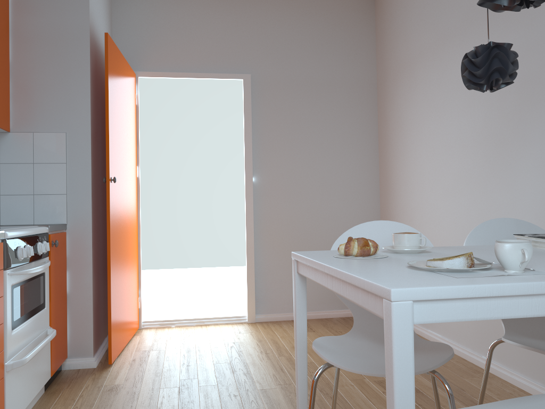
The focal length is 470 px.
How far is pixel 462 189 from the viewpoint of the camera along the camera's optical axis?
2.88 meters

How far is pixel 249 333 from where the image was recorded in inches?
139

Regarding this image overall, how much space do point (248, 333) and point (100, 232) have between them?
4.31 feet

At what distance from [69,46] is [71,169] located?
75cm

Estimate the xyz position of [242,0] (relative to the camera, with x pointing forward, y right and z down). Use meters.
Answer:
(3.97, -0.13, -1.67)

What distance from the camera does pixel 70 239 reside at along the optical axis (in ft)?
9.30

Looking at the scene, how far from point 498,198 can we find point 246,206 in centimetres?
194

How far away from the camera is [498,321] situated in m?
2.57

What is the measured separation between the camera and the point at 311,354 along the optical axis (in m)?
2.99

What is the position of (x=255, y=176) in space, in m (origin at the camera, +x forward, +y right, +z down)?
(3.94, -0.02, -0.19)

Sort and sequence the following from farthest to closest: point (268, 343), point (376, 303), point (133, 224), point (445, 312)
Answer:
point (133, 224) → point (268, 343) → point (376, 303) → point (445, 312)

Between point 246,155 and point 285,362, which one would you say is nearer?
point 285,362

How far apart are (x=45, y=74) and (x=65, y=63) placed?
14cm

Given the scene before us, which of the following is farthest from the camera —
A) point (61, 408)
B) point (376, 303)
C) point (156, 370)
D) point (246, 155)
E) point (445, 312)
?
point (246, 155)

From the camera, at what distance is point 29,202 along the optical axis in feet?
9.18

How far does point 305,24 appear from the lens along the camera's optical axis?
4044 mm

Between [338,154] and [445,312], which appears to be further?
[338,154]

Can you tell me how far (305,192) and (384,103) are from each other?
1.00 meters

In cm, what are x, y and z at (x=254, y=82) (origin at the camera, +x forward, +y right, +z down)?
(396, -3, -98)

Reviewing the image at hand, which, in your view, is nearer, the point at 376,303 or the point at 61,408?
the point at 376,303

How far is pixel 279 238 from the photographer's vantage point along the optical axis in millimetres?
3962

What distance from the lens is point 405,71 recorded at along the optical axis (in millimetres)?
3590

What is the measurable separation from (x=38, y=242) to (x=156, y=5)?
7.93ft
